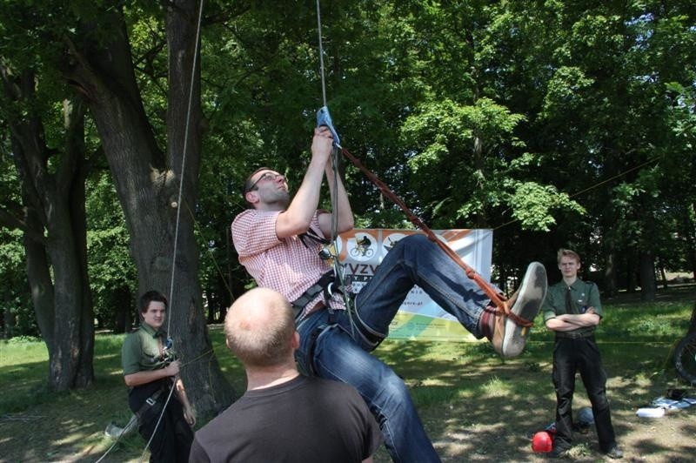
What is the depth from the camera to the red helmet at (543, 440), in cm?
530.5
